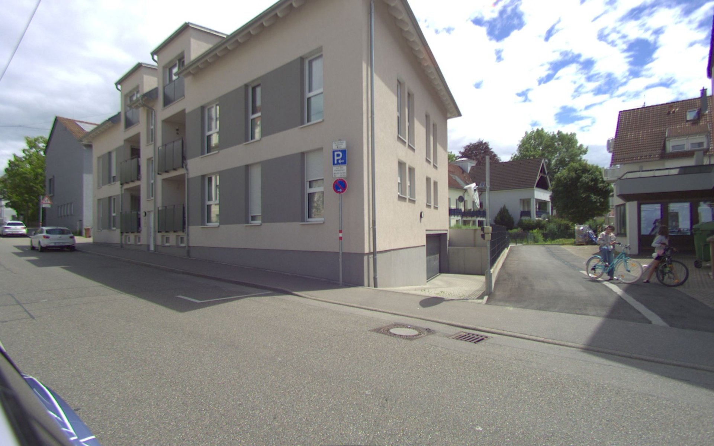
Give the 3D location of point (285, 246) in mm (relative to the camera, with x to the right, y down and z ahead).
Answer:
(-2115, 776, 11867)

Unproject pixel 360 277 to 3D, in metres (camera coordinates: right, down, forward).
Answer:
(0.24, 1.44, 9.76)

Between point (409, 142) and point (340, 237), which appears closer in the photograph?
point (340, 237)

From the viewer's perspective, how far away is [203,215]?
1580 cm

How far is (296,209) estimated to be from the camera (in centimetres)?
1151

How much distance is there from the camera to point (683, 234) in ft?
55.3

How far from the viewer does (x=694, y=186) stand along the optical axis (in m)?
16.3

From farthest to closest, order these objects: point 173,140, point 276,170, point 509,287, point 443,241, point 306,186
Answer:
point 443,241
point 173,140
point 276,170
point 306,186
point 509,287

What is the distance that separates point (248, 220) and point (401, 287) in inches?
234

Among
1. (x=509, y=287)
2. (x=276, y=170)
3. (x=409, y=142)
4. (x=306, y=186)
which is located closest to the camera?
(x=509, y=287)

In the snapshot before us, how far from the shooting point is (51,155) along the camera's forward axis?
4688 cm

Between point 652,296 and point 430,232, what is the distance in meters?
10.2

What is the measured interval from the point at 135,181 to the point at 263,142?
40.9 feet

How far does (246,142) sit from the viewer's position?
13554mm

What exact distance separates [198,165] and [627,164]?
3669 cm

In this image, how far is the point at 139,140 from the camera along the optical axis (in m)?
22.2

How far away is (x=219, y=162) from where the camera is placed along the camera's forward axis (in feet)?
48.3

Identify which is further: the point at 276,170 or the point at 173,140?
the point at 173,140

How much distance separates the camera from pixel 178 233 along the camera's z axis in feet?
56.5

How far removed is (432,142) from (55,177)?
159 feet

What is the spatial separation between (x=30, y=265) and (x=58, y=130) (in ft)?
128

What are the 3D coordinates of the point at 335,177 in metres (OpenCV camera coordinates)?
(-0.41, -1.15, 9.87)

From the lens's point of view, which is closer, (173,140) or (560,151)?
(173,140)
